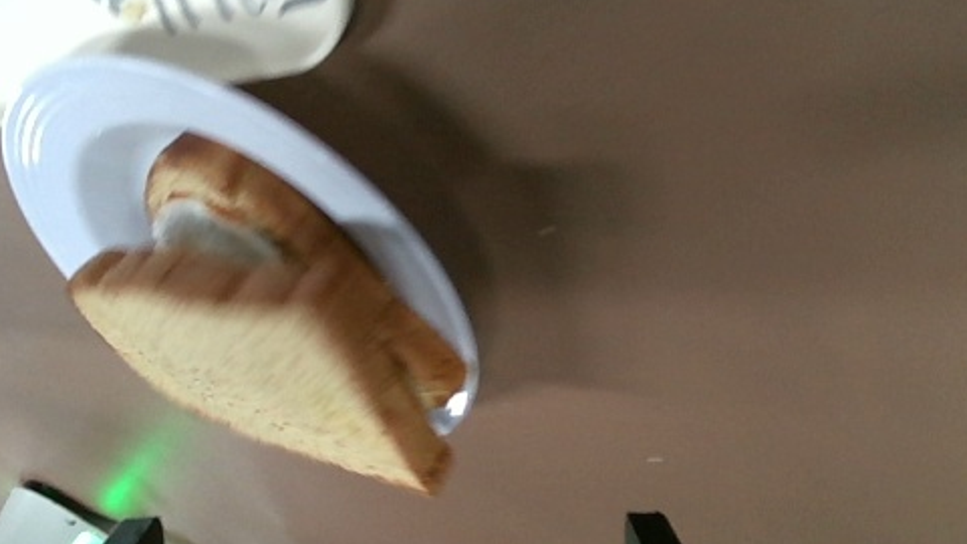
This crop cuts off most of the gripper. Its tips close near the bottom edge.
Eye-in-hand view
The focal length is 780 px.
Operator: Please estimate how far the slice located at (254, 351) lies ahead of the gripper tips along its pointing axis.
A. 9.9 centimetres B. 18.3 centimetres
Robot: A. 9.9 centimetres
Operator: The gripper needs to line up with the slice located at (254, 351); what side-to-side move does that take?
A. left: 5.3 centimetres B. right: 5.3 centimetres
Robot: A. left: 5.3 centimetres
